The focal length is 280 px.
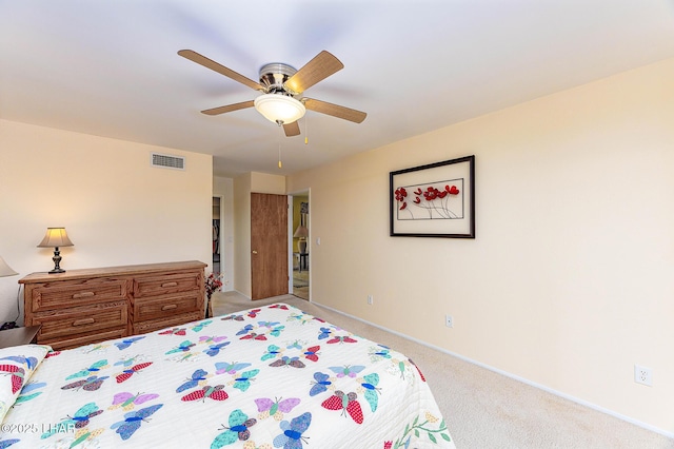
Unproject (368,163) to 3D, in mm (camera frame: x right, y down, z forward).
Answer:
(424, -827, 3762)

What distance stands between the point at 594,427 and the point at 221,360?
8.03 ft

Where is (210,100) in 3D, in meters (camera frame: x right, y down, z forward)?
(-1.04, -1.01, 2.26)

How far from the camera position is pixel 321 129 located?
2910 mm

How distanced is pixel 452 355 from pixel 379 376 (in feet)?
6.30

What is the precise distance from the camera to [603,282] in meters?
2.00

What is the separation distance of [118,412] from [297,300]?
3968mm

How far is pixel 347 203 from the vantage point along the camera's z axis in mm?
4098

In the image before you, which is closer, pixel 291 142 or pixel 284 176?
pixel 291 142

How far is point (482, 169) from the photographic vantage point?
103 inches

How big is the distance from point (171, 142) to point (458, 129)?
3281mm

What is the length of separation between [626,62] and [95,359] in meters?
3.66

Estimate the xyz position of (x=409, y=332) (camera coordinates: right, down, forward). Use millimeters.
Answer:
(860, 1287, 3283)

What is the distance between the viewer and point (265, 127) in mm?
2838

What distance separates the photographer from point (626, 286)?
1.91 metres

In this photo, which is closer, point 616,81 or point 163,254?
point 616,81

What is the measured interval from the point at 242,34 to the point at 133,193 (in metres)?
2.76

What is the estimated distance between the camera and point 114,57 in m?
1.68

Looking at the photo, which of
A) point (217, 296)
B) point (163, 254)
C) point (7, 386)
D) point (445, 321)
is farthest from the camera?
point (217, 296)

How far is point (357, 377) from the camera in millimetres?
1307

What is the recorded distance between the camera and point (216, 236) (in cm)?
580

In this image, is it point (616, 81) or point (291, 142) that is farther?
point (291, 142)

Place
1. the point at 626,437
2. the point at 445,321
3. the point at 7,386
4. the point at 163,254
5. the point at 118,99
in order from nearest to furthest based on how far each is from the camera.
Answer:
the point at 7,386, the point at 626,437, the point at 118,99, the point at 445,321, the point at 163,254
